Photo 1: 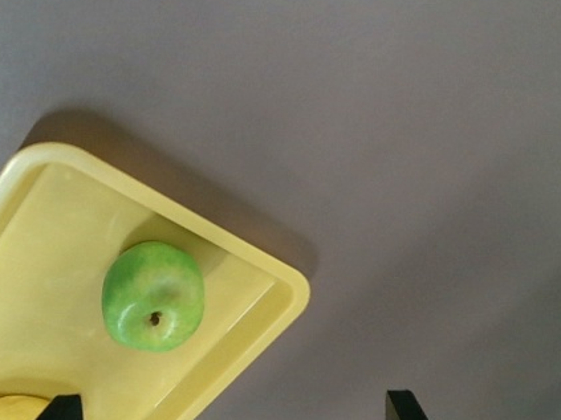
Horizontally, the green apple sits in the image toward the left.
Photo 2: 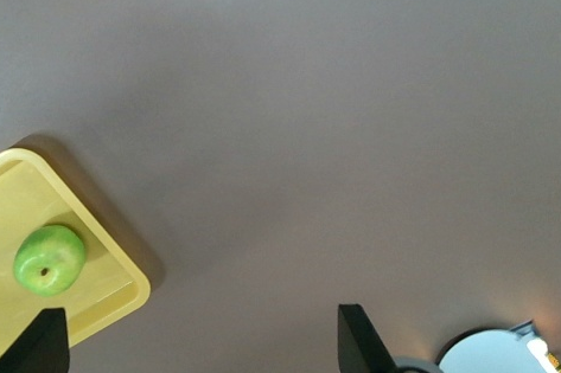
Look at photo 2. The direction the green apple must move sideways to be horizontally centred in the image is right.
